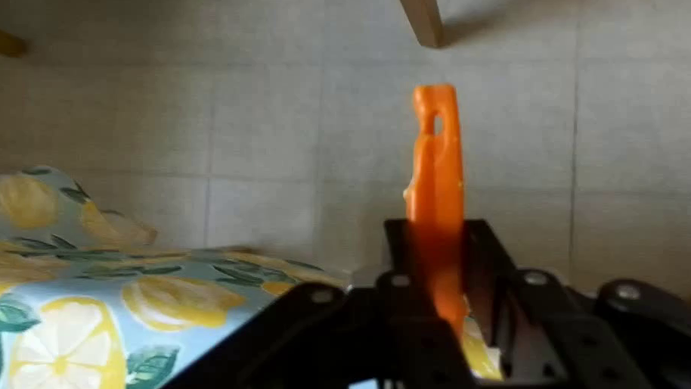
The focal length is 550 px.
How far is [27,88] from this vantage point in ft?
3.999

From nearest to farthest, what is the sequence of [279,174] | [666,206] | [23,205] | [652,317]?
[652,317] < [23,205] < [666,206] < [279,174]

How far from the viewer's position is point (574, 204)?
95.6cm

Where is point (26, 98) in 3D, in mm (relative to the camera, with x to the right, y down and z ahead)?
(-706, -214, 1219)

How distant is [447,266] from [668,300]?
0.186 ft

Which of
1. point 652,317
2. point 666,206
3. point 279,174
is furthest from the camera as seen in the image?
point 279,174

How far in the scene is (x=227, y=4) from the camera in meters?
1.125

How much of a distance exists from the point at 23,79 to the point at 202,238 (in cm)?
56.1

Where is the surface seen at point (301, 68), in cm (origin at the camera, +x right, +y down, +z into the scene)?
(-8.7, -24.7, 108.5)

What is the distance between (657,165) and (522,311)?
95.1 centimetres

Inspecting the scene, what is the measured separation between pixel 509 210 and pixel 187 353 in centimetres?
78.9

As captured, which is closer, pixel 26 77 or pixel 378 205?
pixel 378 205

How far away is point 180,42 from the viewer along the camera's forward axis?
45.07 inches

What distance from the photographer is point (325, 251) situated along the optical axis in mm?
1045

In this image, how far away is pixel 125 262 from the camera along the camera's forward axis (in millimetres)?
395

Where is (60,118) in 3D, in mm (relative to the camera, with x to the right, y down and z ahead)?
(-620, -165, 1198)

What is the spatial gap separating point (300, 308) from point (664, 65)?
1.021 meters

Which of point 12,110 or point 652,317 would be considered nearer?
point 652,317

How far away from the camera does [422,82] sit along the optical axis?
3.383 ft

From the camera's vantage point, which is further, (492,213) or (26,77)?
(26,77)

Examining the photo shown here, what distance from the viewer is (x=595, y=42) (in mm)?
968

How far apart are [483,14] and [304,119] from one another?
15.17 inches

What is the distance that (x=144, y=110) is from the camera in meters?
1.156
